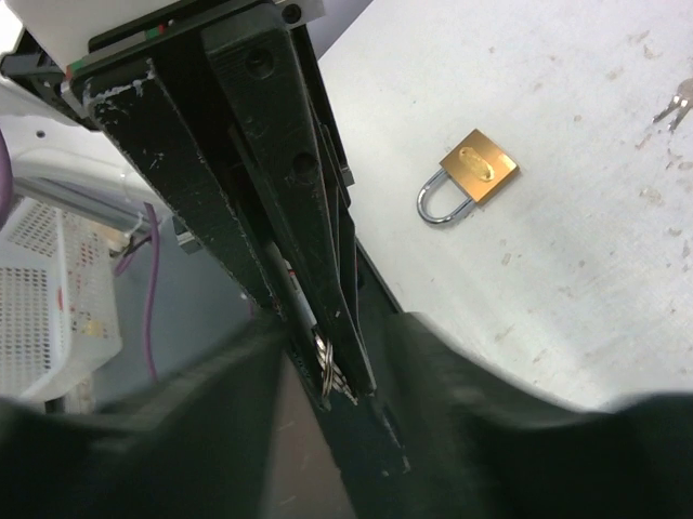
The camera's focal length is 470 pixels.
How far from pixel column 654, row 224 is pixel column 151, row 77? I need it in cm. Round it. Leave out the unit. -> 38
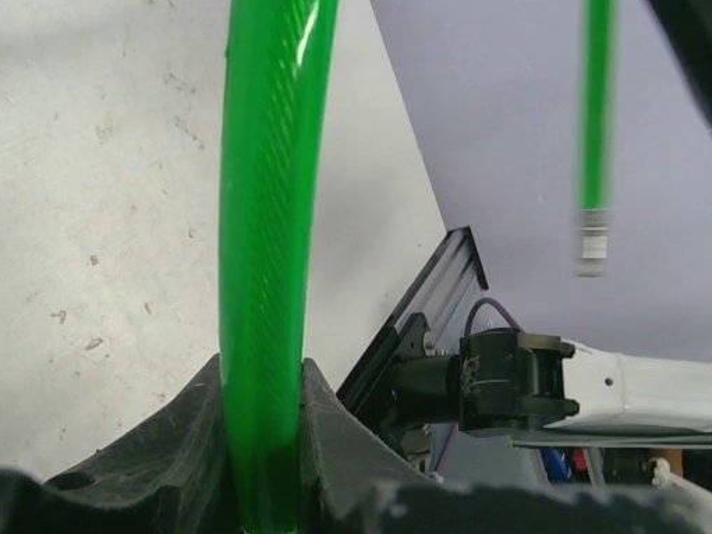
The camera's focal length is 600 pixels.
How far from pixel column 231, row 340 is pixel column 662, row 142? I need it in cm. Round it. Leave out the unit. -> 71
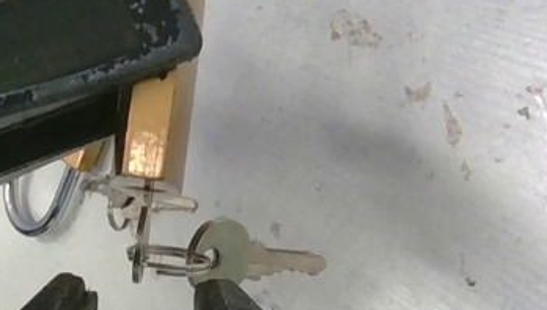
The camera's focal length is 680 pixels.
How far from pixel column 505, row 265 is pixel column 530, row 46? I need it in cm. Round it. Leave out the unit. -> 6
